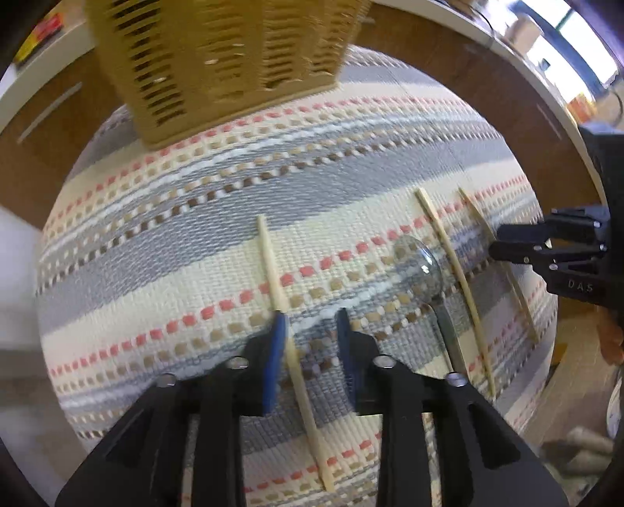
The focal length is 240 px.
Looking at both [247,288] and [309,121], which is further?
[309,121]

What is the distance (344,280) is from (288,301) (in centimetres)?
3.7

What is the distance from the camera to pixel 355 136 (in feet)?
0.576

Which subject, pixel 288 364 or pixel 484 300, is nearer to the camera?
pixel 288 364

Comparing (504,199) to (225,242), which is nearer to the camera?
(225,242)

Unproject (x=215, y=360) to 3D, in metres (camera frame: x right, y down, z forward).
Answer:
(-0.056, 0.059, 0.123)

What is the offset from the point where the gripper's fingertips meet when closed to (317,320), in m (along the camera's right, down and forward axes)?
(0.003, 0.002, 0.008)

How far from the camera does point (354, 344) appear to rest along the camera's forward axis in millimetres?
93

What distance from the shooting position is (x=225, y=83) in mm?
125

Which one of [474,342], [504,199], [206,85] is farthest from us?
[504,199]

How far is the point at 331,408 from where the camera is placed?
0.128m

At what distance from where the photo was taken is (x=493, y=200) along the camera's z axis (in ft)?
0.637

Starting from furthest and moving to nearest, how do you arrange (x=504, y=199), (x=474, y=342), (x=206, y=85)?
(x=504, y=199) → (x=474, y=342) → (x=206, y=85)

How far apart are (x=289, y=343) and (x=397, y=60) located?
35.1 cm

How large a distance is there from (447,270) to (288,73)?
0.639 feet

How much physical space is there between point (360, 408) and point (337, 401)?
0.236 ft

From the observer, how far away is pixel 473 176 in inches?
7.67

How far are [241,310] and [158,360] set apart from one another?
0.214 feet

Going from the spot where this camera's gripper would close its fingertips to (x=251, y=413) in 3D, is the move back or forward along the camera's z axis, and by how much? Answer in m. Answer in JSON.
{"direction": "back", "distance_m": 0.067}

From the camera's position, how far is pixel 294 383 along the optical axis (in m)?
0.128

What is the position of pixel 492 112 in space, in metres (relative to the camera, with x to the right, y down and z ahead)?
(0.703, -0.569, 0.603)

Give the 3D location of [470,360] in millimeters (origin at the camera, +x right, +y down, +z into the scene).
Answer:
(128, 82, 150)

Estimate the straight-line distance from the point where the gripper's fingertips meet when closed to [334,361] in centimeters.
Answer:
3.1

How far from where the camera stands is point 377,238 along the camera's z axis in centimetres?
15.7

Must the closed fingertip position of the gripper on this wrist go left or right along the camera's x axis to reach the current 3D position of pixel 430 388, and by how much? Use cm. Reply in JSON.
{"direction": "right", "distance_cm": 4.2}

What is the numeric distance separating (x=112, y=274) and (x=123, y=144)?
0.114 m

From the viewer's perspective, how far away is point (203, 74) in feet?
0.354
